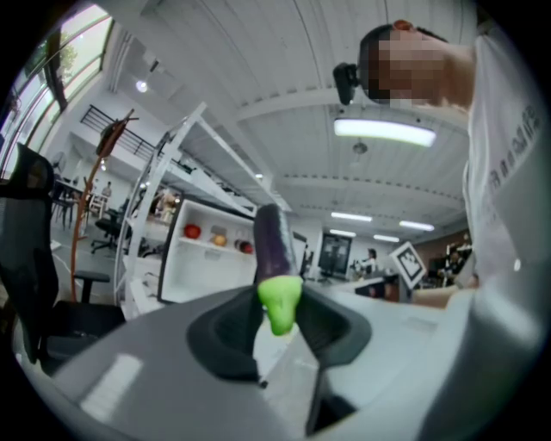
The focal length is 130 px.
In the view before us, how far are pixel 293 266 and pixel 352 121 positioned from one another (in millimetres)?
1628

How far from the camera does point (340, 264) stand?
5334 millimetres

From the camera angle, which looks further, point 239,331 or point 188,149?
point 188,149

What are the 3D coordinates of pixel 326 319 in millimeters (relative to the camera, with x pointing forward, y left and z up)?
(60, -28, -56)

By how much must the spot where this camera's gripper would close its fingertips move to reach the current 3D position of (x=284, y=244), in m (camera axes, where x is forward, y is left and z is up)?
(-0.006, 0.001, 0.034)

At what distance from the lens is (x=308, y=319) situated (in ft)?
0.246

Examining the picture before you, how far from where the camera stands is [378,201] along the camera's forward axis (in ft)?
9.717

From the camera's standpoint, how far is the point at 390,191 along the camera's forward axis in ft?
7.428

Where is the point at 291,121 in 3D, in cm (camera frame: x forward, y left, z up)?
(162.1, -21.9, 143.7)

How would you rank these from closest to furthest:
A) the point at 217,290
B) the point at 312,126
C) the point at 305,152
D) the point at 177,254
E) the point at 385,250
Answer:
the point at 177,254
the point at 217,290
the point at 312,126
the point at 305,152
the point at 385,250

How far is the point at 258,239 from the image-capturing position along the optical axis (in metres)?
0.109

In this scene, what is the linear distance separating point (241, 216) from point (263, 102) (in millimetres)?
1683

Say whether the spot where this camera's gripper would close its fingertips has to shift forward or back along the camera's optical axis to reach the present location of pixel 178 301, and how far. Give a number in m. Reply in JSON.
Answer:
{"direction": "forward", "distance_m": 0.287}

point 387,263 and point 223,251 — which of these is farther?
point 223,251

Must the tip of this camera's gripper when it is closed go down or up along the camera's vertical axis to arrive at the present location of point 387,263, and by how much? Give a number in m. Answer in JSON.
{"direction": "down", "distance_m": 0.022}

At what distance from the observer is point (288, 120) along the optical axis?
160.5 cm

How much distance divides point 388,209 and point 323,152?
2858mm

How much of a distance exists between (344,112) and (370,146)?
0.731 meters

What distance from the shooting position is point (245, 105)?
1.463 meters

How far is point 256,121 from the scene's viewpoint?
1745 millimetres

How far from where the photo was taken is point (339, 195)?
325.1cm

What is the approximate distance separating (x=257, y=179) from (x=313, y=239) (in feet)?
13.994

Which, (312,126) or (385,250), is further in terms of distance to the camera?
(385,250)

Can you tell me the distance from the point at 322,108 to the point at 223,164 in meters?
1.402

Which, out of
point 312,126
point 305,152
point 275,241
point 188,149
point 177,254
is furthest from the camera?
point 305,152

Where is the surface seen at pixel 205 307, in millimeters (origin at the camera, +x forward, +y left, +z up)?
(53, 36, -44)

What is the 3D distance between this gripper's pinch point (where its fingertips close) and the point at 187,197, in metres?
0.518
